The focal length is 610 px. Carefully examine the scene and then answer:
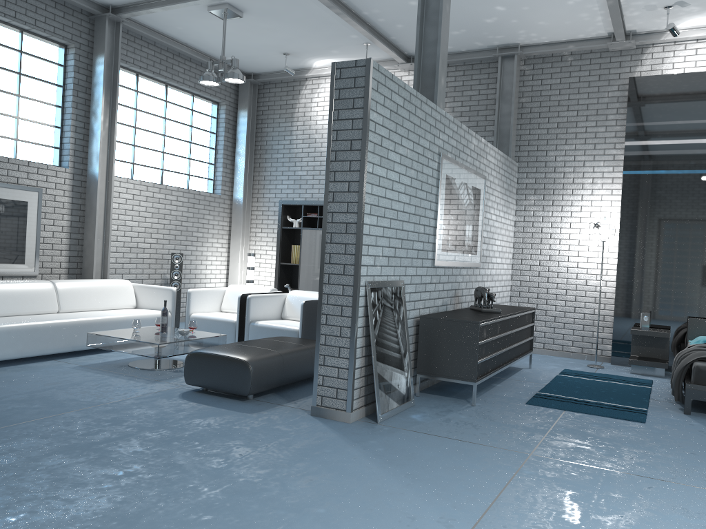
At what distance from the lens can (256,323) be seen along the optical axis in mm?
6564

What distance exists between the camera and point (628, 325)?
7.37 meters

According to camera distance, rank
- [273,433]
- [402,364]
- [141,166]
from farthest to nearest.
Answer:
[141,166], [402,364], [273,433]

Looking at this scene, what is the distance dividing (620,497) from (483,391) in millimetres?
2379

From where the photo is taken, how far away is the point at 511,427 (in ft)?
14.2

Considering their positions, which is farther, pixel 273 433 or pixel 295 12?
pixel 295 12

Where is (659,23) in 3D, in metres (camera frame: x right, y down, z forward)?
(3.50, -2.75, 6.99)

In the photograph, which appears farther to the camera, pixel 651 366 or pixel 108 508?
pixel 651 366

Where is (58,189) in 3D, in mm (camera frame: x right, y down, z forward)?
(-3497, -896, 7254)

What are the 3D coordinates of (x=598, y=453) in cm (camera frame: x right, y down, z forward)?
(153, 118, 383)

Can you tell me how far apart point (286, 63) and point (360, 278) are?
603cm

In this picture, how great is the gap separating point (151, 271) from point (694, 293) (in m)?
6.97

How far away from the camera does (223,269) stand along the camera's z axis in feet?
32.8

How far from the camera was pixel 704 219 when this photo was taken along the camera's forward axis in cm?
702

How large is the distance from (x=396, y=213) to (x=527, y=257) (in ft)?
12.9

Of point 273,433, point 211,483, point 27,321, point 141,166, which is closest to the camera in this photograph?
point 211,483

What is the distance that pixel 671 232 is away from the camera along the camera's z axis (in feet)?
23.5

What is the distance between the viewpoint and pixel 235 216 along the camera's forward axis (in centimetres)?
993

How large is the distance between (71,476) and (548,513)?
2289 millimetres

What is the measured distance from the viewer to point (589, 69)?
7752 millimetres

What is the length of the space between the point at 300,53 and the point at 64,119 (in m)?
3.31

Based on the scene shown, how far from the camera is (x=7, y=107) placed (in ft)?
22.5

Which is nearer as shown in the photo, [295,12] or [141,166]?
[295,12]
